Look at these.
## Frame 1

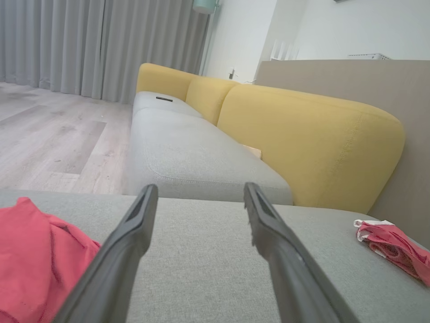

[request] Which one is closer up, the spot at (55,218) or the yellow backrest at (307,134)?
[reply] The spot at (55,218).
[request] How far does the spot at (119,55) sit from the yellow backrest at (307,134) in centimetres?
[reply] 327.5cm.
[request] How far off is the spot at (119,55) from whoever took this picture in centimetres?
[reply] 320.6cm.
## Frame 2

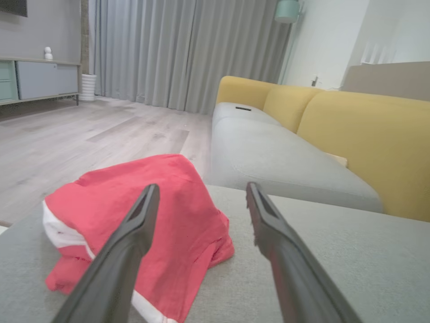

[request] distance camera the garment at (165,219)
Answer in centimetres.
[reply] 23.2cm.
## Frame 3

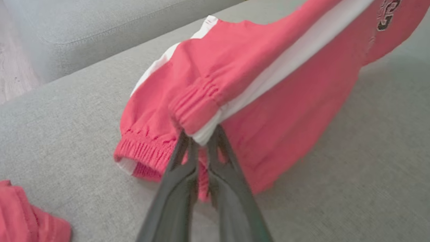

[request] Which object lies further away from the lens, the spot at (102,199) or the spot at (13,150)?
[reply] The spot at (13,150).
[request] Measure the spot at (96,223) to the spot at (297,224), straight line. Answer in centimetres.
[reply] 14.9cm.
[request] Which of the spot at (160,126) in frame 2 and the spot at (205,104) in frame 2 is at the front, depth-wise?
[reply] The spot at (160,126) in frame 2.
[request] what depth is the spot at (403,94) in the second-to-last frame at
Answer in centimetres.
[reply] 123.6cm.
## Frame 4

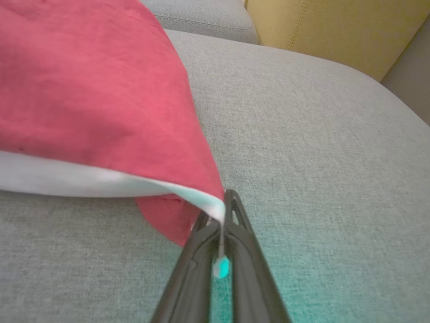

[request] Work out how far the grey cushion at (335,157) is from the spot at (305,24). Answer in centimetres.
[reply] 41.8cm.
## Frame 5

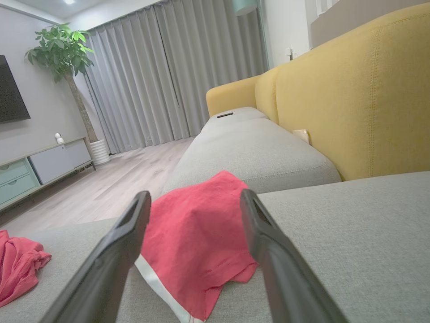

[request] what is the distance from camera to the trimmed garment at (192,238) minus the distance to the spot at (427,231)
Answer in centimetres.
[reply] -4.8cm.
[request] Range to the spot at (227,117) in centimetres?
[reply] 207.4cm.
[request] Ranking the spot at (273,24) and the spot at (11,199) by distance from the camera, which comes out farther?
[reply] The spot at (273,24).
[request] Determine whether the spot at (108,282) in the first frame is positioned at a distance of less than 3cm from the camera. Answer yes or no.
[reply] No.
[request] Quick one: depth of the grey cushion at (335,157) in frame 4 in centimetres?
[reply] 17.3cm.
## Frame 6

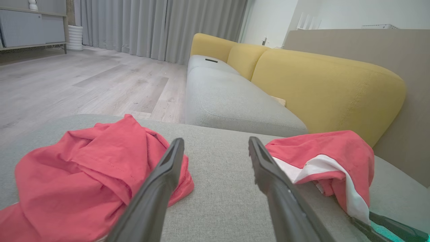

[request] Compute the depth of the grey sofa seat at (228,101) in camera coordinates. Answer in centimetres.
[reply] 76.3cm.
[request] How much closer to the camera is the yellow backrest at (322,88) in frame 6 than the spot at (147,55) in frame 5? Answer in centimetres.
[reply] 281.5cm.
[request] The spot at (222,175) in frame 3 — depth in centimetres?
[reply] 7.9cm.
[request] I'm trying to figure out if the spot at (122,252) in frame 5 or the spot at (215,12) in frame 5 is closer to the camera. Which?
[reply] The spot at (122,252) in frame 5.
